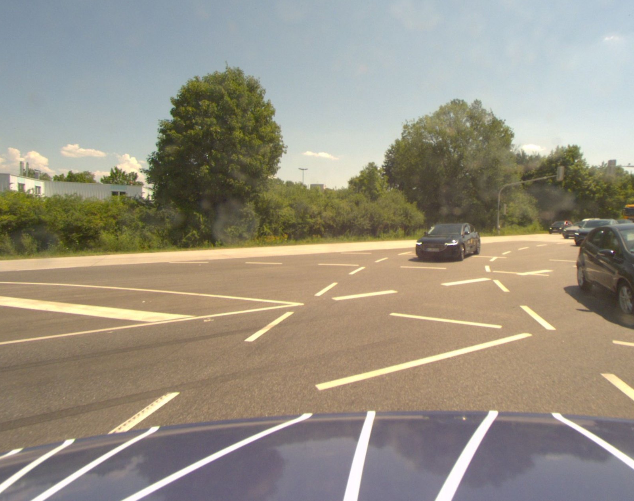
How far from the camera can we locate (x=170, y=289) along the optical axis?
1009 cm

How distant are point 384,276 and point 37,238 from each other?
71.0 ft

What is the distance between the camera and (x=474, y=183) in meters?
37.9

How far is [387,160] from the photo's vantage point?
188ft

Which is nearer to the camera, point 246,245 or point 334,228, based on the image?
point 246,245

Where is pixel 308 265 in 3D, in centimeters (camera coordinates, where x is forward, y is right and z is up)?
(1392, -19, -56)

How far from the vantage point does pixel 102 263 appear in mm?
16939

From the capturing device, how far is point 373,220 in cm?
3186

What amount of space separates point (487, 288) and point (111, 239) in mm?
22201

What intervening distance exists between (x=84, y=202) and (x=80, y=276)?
15.6m

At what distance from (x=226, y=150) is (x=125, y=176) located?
69.0 meters

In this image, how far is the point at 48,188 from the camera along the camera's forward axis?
191ft

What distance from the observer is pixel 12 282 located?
12.1 metres

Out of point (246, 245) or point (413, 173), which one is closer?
point (246, 245)

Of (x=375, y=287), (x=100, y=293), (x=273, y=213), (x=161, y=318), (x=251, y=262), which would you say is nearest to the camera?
(x=161, y=318)

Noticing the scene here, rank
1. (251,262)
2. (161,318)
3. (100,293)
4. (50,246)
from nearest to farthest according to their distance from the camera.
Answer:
(161,318)
(100,293)
(251,262)
(50,246)

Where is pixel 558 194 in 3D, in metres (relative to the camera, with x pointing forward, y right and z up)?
(46.87, 34.91, 8.00)

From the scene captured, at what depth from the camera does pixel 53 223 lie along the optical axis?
76.5 feet

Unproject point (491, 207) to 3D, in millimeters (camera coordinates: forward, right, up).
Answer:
(41971, 22016, 5373)

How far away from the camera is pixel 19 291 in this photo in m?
10.6

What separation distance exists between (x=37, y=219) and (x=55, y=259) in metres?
3.98

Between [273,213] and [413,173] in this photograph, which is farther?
[413,173]

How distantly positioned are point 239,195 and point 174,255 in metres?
9.03
